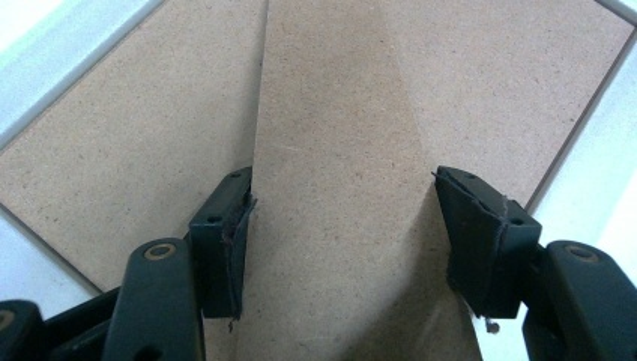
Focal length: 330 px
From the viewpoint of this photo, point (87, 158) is 13 cm away.
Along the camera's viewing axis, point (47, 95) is 14 cm out.
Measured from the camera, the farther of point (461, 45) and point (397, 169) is point (461, 45).
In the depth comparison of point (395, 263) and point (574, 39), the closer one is point (395, 263).
